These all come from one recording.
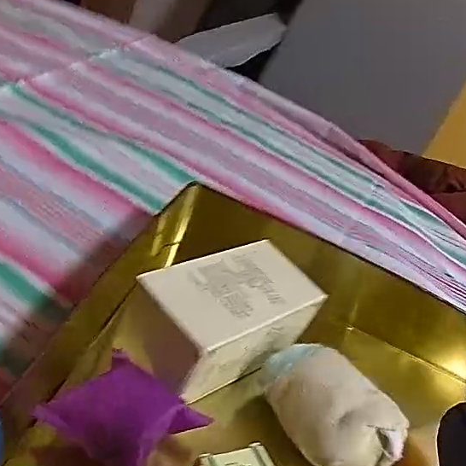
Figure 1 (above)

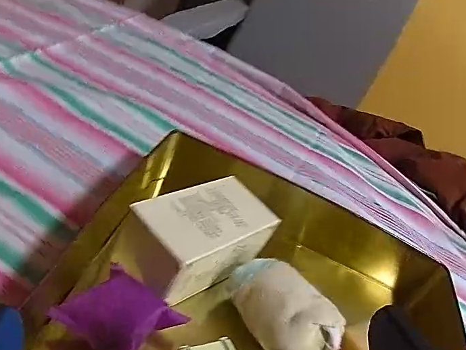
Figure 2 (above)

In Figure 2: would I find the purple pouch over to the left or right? left
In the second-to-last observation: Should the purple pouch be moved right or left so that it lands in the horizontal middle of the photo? right
